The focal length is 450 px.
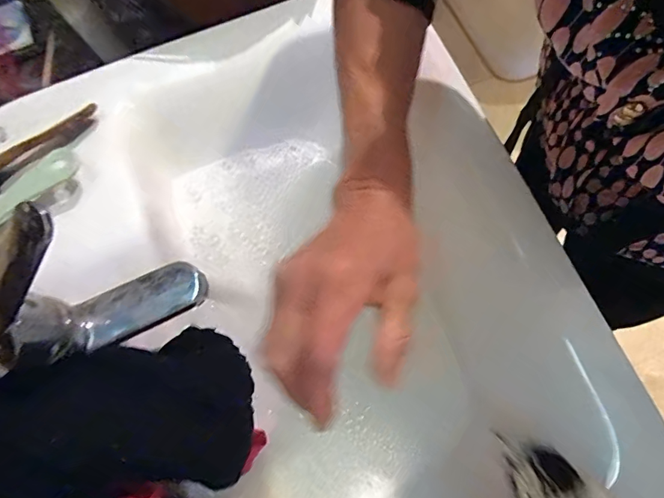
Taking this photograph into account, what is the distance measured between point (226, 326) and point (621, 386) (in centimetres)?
32.7

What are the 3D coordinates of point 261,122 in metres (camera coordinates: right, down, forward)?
(-0.065, -0.120, 0.458)

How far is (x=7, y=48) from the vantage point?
54.8 centimetres

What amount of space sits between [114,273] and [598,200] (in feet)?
1.414

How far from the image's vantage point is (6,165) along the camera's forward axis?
0.392 m

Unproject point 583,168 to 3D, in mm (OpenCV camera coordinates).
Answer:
(212, -67, 360)

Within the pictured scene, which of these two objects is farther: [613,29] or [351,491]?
[351,491]

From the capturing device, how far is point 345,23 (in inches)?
11.53

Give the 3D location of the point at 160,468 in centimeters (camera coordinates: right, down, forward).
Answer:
(-10.6, 13.9, 28.4)

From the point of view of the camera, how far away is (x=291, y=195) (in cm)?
46.5

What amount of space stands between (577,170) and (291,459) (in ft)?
1.138

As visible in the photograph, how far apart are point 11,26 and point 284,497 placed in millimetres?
581

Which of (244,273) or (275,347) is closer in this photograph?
(275,347)

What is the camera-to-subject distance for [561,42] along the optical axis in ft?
0.879

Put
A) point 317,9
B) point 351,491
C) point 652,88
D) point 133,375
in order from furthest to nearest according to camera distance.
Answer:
1. point 317,9
2. point 351,491
3. point 133,375
4. point 652,88

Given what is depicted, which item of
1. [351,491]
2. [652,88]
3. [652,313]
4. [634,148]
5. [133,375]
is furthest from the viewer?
[652,313]

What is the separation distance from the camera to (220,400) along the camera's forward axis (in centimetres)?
31.0

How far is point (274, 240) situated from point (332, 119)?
0.444 ft

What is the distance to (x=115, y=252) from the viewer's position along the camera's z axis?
0.413 m

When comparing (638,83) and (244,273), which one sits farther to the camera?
(244,273)

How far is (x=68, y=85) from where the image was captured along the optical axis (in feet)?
1.399

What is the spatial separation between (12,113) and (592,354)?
50.7cm

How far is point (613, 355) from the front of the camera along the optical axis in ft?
1.002
